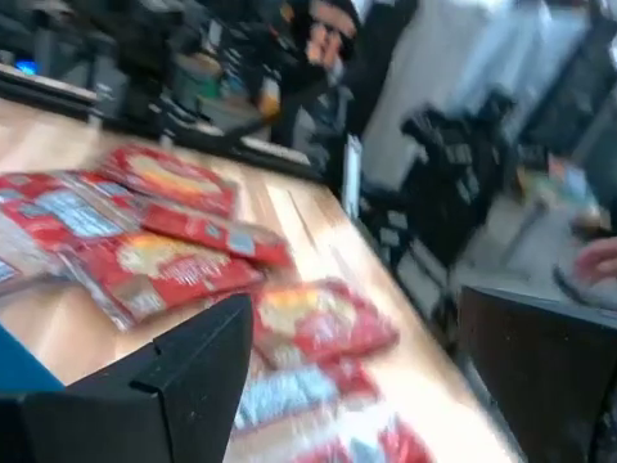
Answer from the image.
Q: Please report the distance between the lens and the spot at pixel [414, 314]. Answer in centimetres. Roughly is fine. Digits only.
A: 52
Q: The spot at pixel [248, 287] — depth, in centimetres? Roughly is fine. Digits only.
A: 42
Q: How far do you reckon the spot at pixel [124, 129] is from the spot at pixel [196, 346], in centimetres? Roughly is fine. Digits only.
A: 71
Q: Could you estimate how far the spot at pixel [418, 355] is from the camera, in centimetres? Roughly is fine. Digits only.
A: 45
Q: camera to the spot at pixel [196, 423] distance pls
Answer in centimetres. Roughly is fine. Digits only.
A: 7
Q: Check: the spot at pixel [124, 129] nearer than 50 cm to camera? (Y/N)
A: N
